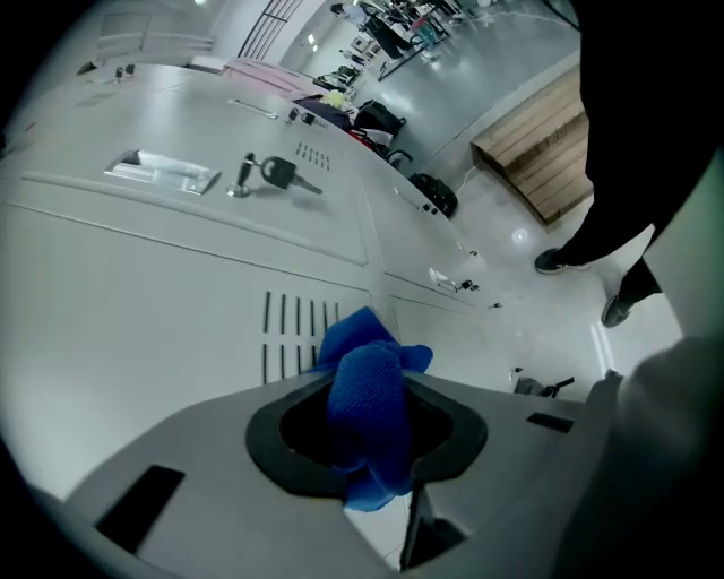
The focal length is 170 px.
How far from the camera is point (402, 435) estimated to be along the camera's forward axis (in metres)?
0.066

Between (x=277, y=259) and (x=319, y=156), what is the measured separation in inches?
9.93

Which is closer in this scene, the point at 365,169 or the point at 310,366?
the point at 310,366

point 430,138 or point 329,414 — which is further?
point 430,138

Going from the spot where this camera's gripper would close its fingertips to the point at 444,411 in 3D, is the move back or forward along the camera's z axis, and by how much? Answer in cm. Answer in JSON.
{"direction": "back", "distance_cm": 5.2}

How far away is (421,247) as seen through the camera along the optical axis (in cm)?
35.8

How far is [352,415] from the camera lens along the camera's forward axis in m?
0.069

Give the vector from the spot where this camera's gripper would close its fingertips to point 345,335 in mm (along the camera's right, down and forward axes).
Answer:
(-21, -18, 14)

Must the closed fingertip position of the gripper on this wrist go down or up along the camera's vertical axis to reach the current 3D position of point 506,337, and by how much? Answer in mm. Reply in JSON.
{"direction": "down", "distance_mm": 197}

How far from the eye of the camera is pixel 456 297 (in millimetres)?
374

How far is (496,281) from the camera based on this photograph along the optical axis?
2.933 feet

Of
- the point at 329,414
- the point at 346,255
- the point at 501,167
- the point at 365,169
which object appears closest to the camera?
the point at 329,414

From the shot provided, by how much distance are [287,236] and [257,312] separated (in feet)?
0.246

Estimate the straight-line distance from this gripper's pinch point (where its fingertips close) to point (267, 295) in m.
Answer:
0.090

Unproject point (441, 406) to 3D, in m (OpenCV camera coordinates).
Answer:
(0.034, 0.052, 0.061)

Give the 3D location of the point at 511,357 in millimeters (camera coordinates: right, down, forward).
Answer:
(703, 334, 622)

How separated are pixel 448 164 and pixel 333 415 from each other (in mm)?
1529

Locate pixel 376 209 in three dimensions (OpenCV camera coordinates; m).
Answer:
(0.024, -0.142, 0.296)

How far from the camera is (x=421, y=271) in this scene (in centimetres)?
30.0

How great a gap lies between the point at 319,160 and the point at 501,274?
1119mm

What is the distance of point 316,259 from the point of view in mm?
156

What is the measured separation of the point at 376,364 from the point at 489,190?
4.768ft

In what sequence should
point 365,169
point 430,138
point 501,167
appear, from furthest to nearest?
point 430,138 → point 501,167 → point 365,169

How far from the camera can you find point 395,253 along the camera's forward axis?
0.865 feet

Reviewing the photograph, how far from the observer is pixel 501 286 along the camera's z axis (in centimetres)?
86.5

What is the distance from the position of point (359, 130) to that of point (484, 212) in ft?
3.311

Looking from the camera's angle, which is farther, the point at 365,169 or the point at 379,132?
the point at 379,132
